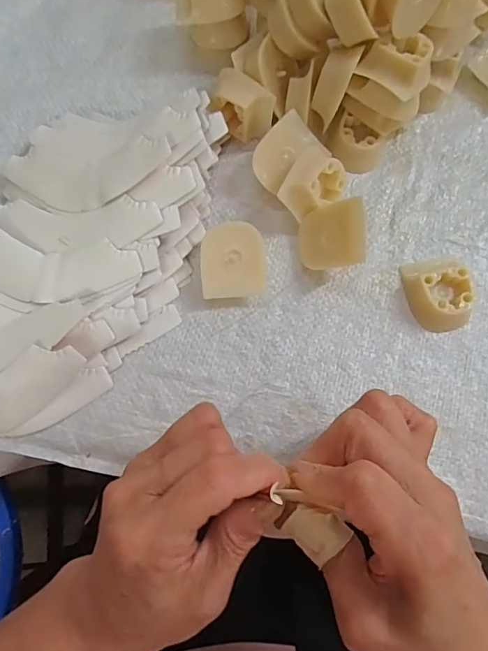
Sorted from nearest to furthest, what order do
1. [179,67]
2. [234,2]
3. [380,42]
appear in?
[380,42] → [234,2] → [179,67]

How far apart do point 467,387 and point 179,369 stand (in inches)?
6.94

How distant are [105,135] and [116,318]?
11.7 cm

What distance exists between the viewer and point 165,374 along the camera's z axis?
274 millimetres

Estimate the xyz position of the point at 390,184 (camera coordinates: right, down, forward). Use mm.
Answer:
(99, -95, 305)

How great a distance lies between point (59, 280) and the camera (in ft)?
0.873

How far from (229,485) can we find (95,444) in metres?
0.129

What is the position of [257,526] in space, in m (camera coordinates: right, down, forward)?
(0.006, 0.081, 0.182)

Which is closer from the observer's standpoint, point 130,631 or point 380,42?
point 130,631

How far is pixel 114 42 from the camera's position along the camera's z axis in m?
0.330

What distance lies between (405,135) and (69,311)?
9.94 inches

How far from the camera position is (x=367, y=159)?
303mm

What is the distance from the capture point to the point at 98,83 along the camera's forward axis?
32.3 cm

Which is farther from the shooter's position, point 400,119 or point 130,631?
point 400,119

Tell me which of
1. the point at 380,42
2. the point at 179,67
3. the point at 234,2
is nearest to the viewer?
the point at 380,42

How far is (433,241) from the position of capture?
0.296 meters

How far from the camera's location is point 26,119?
0.314 meters

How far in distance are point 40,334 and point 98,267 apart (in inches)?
1.98

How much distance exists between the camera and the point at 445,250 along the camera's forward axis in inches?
11.59

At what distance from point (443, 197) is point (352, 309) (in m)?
0.100

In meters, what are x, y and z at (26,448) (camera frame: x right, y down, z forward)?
(-0.128, 0.072, 0.266)

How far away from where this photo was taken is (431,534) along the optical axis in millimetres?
157

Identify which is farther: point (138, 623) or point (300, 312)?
point (300, 312)
